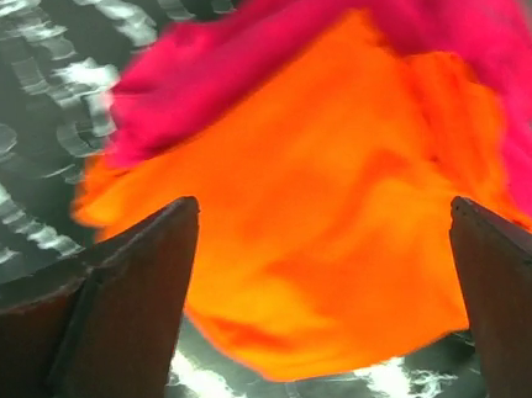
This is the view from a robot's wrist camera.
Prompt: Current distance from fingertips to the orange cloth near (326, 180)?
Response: Roughly 98 mm.

